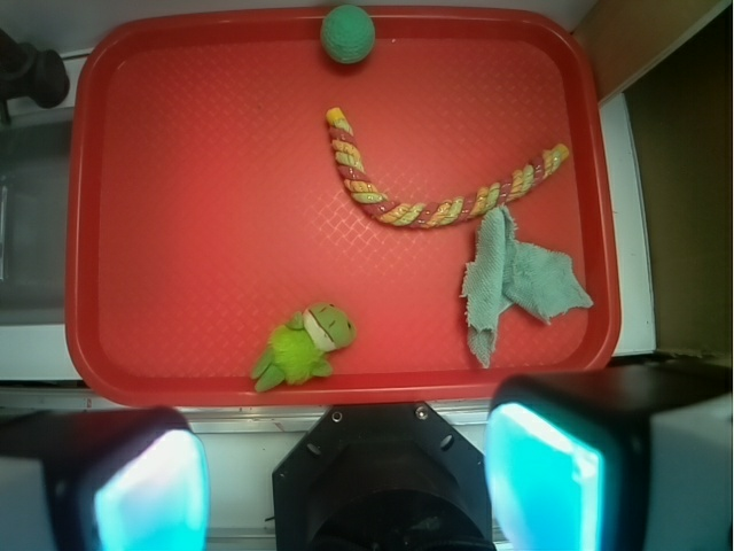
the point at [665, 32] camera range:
22.3 cm
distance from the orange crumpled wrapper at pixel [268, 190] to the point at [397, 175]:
orange crumpled wrapper not visible
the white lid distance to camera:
not found
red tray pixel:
[207, 173]
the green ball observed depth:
29.3 cm
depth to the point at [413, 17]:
30.3 cm
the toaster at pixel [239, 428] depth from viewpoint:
no toaster visible
